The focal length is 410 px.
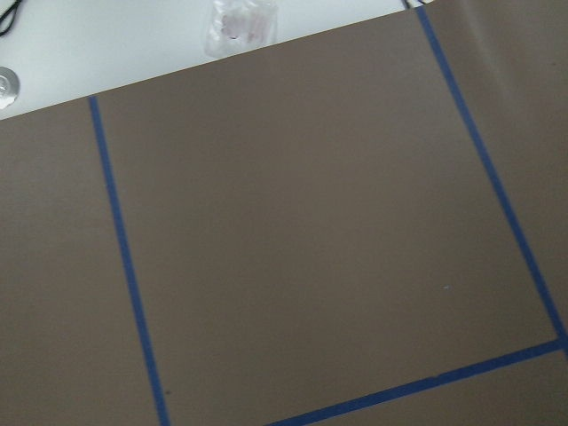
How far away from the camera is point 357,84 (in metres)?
0.473

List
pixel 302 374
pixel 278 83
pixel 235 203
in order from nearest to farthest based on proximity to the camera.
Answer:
1. pixel 302 374
2. pixel 235 203
3. pixel 278 83

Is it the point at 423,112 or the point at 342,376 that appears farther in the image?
the point at 423,112

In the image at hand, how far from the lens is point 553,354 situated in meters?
0.416

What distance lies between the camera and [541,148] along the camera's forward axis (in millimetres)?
461

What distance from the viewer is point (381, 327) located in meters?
0.419

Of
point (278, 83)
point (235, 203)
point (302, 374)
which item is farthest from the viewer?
point (278, 83)

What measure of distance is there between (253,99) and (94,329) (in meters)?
0.296

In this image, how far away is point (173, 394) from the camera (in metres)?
0.403

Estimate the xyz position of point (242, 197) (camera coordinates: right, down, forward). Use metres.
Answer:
(-0.045, -0.019, 0.444)

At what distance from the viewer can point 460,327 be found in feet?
1.379

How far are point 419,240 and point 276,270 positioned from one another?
0.509 ft

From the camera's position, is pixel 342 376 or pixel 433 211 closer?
pixel 342 376

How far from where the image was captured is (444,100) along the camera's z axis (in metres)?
0.471

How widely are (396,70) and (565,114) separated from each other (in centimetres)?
20.0

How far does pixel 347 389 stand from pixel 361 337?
0.051 metres

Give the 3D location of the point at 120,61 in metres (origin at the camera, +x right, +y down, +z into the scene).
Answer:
(-0.233, -0.218, 0.586)

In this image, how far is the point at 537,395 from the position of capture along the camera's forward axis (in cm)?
40.8

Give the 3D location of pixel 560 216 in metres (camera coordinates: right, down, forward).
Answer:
(0.300, 0.002, 0.446)

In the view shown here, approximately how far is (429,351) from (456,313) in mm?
47

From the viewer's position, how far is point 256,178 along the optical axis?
0.448m

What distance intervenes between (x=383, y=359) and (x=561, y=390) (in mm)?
180
